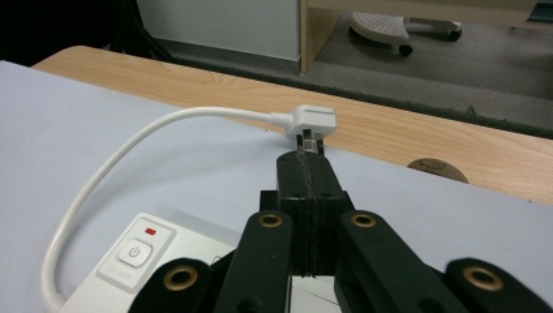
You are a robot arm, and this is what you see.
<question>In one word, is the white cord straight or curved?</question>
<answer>Curved</answer>
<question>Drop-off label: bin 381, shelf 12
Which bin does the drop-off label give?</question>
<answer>The label gives bin 381.</answer>
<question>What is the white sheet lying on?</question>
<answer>A wooden table</answer>
<question>Along the viewing direction, how far away is the white plug near (312,123)? A rough figure will do.</question>
<answer>~9 inches.</answer>
<question>What's the front-to-back distance from the spot at pixel (484,154) to the spot at pixel (305,73), relative to the camera? A rough figure will do.</question>
<answer>~48 inches.</answer>
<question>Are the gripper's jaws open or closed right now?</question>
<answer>The jaws are closed, pinching the metal prongs of a plug.</answer>
